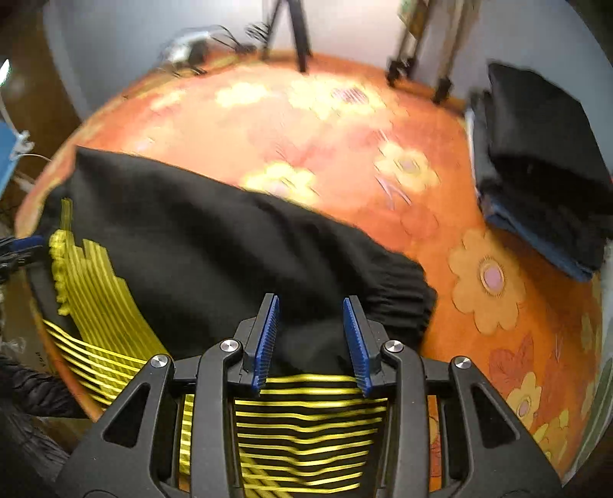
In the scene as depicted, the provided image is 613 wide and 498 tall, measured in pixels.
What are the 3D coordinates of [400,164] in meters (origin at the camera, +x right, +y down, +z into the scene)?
(0.095, -0.077, 0.220)

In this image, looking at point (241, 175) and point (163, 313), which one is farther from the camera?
point (241, 175)

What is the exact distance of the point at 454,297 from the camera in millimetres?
155

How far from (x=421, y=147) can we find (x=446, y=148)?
4.1 cm

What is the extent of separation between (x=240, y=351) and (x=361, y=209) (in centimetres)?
14.9

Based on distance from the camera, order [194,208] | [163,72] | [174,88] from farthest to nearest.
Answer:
[163,72] > [174,88] > [194,208]

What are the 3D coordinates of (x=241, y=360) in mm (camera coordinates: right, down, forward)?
(-23, 42, 72)

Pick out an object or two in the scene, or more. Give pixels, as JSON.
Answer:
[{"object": "gathered waistband", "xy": [399, 299]}]

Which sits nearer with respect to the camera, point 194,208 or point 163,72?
point 194,208

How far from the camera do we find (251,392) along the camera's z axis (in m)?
0.064

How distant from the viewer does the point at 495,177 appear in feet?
0.520

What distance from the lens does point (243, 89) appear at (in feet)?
0.962

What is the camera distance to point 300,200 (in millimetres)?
191

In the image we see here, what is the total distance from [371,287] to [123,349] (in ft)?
0.582

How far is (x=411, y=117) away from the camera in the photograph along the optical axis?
0.888 feet

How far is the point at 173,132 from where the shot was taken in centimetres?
24.3

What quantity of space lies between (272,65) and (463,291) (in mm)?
457

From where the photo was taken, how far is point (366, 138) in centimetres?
23.7
